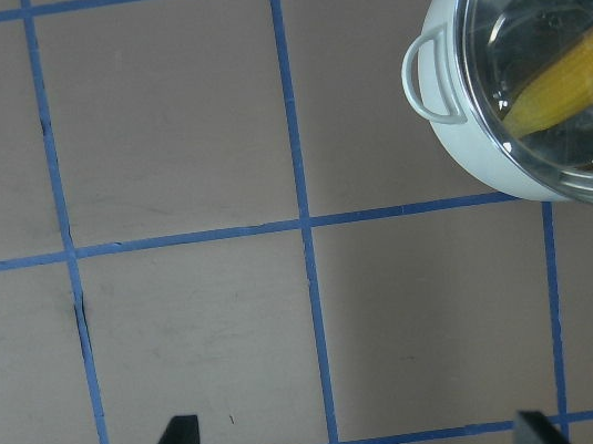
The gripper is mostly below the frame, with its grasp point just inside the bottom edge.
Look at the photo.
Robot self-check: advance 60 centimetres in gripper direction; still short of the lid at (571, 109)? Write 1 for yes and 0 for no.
0
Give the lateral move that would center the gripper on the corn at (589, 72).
right by 20.8 centimetres
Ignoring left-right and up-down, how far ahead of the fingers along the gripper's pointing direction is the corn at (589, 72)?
~26.5 centimetres
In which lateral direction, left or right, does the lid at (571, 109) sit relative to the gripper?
right
